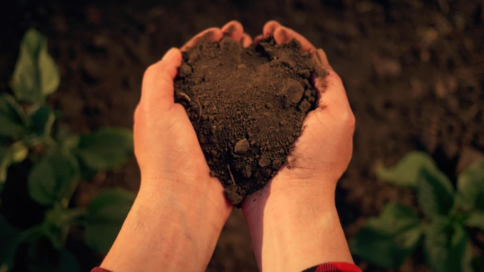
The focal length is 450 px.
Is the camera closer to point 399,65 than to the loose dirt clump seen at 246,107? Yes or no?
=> no
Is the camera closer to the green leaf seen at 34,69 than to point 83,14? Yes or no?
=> yes
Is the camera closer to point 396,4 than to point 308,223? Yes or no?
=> no
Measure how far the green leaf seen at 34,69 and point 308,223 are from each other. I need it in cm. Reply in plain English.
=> Around 37.6 cm.
